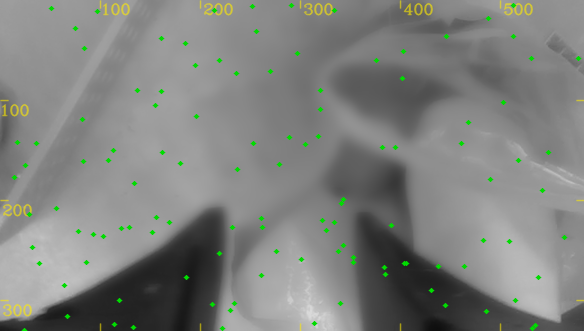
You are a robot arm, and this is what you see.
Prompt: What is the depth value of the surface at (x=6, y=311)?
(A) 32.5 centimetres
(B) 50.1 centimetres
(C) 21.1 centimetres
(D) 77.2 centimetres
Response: (A)

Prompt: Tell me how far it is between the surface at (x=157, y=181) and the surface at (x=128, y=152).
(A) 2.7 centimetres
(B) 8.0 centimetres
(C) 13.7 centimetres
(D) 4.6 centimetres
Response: (A)

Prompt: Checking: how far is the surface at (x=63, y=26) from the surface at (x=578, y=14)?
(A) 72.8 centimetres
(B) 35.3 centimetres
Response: (B)

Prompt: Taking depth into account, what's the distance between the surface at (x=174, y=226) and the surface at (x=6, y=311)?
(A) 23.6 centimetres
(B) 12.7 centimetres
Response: (B)

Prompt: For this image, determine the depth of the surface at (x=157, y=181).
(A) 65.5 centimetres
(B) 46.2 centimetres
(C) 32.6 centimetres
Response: (C)

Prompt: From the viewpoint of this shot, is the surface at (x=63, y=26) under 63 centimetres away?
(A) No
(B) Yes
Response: (B)

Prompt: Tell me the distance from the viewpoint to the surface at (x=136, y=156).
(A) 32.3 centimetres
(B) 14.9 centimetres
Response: (A)

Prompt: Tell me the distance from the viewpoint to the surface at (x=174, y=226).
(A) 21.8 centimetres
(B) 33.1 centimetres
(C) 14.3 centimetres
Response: (B)

